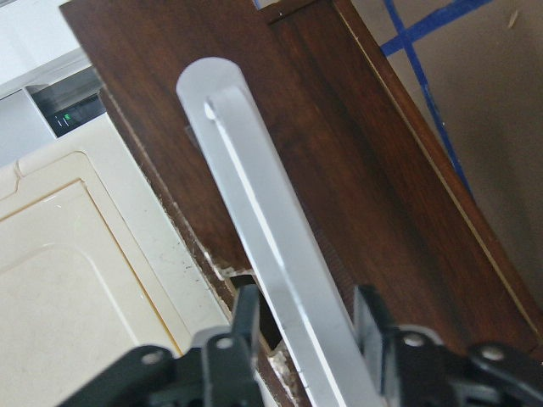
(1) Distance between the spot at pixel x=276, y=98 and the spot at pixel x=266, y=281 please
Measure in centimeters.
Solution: 8.4 centimetres
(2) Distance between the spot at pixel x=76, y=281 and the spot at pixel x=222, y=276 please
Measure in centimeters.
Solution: 15.7 centimetres
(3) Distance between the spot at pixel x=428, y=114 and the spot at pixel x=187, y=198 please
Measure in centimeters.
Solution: 20.9 centimetres
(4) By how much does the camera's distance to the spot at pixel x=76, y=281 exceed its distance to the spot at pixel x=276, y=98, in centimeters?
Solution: 9.4 centimetres
